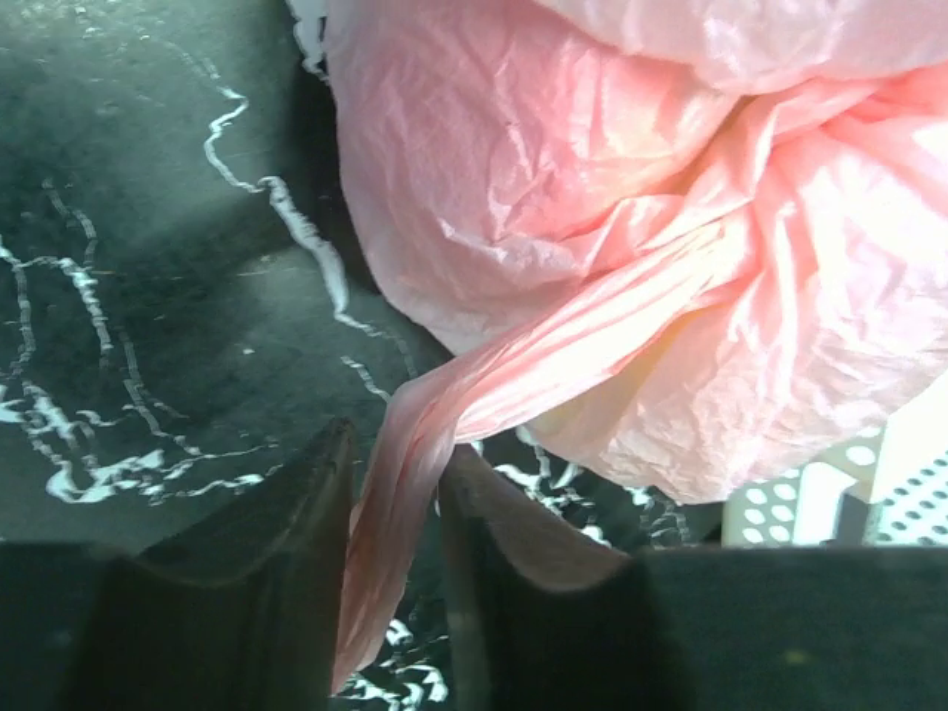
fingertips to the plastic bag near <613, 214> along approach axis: 0.03 meters
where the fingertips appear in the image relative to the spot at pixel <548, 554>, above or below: above
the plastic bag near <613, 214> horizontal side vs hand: right
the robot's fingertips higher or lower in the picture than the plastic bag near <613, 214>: lower
